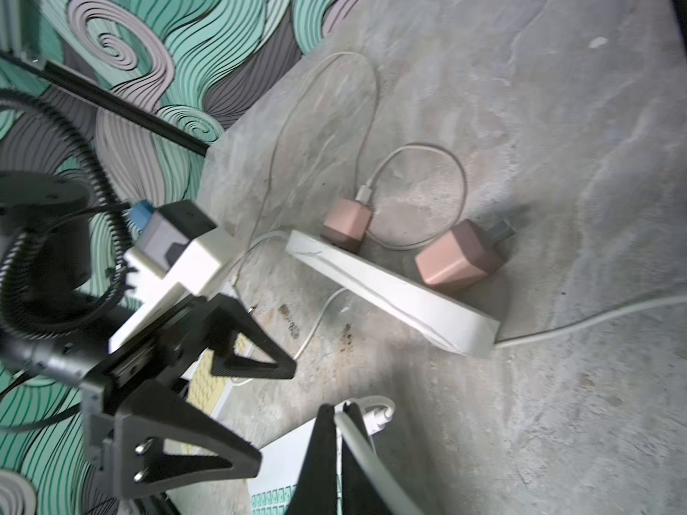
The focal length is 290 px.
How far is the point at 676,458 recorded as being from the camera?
0.14 metres

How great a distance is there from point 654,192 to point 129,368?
30.8 cm

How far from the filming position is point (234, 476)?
6.91 inches

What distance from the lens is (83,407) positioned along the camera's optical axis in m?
0.16

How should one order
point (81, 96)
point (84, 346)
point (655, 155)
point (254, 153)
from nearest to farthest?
point (655, 155) < point (84, 346) < point (254, 153) < point (81, 96)

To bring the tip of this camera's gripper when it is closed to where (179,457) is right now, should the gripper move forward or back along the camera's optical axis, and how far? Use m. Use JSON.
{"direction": "forward", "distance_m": 0.081}

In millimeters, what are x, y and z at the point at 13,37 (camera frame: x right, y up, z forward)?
(-651, 403, 547)

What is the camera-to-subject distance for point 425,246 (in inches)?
9.62

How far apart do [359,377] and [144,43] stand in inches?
27.49

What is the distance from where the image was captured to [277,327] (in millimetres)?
356

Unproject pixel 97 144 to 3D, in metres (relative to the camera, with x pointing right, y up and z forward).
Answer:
(-0.598, 0.255, 0.680)

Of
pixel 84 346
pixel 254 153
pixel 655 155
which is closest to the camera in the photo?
pixel 655 155

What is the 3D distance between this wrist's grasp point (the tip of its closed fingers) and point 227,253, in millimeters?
118

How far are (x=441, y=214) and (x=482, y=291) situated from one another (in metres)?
0.07

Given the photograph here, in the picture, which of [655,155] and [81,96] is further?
[81,96]

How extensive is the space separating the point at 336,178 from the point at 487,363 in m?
0.23

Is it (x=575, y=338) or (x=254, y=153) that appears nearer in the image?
(x=575, y=338)

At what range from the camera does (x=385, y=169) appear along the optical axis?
291mm

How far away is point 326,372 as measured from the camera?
287mm

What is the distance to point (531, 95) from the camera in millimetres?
212

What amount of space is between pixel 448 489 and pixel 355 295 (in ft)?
0.50

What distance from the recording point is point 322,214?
1.120 ft

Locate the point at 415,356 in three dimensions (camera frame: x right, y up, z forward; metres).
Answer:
(0.056, -0.073, 0.230)

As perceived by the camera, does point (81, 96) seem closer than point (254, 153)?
No

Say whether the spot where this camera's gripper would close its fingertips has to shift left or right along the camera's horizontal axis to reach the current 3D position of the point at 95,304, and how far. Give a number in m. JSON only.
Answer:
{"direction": "left", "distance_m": 0.167}

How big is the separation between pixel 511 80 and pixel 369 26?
219 mm

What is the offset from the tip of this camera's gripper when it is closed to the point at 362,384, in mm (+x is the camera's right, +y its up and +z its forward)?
(19, -55, 161)
